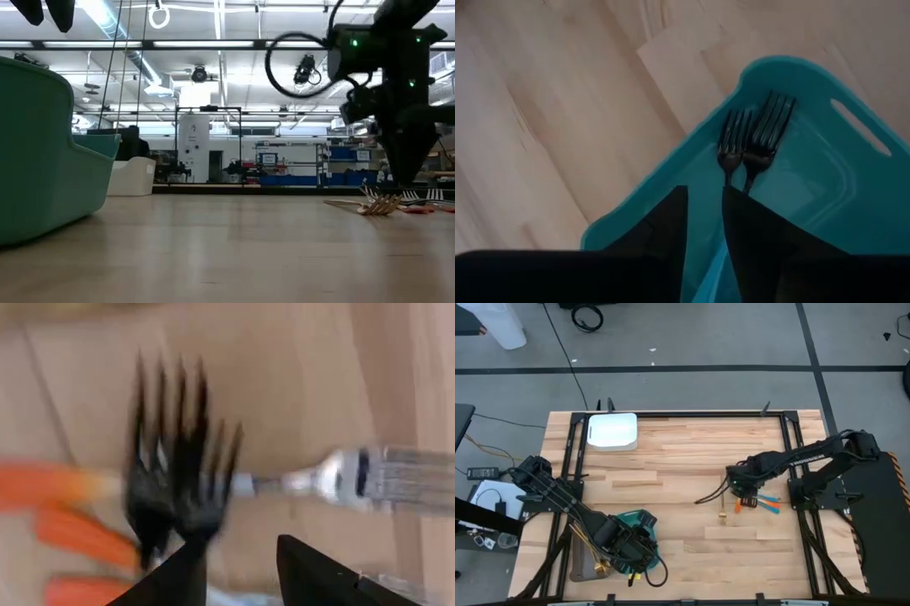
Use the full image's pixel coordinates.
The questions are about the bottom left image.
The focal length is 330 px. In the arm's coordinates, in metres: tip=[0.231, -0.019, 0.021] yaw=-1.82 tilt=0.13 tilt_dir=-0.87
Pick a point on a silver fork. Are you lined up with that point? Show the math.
Silver fork: pixel (402, 479)
Where the gripper would land: (234, 513)
Offset right in the picture ≈ 0.074 m
Offset up in the picture ≈ 0.015 m
Picture right, in the arm's axes = (cos(yaw), sin(yaw)) = (cos(-1.82), sin(-1.82)) = (-0.247, -0.969)
Picture up, in the arm's axes = (-sin(yaw), cos(yaw)) = (0.969, -0.247)
Move = offset right · picture right + offset up · picture up = 0.074 · (-0.247, -0.969) + 0.015 · (0.969, -0.247) = (-0.004, -0.075) m
New position = tip + move = (0.231, -0.019) + (-0.004, -0.075) = (0.227, -0.094) m
Distance to move = √((-0.004)² + (-0.075)²) = 0.075 m
Lined up (within 0.02 m)? 0.075 ≥ 0.02, so no
